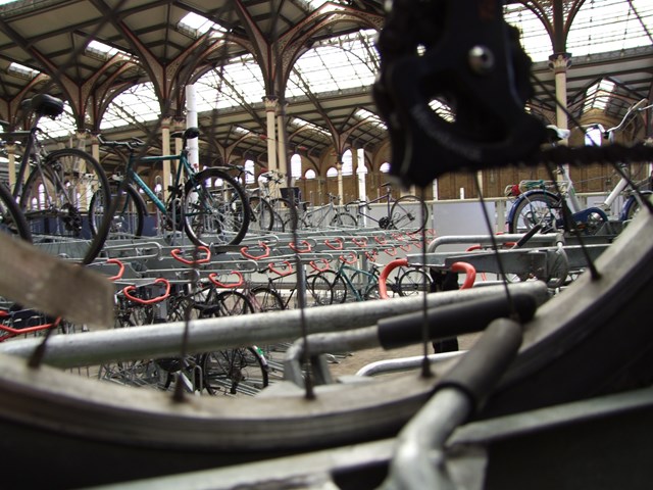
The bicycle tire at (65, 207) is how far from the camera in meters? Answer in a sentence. The picture puts the bicycle tire at (65, 207) at a depth of 4.96m.
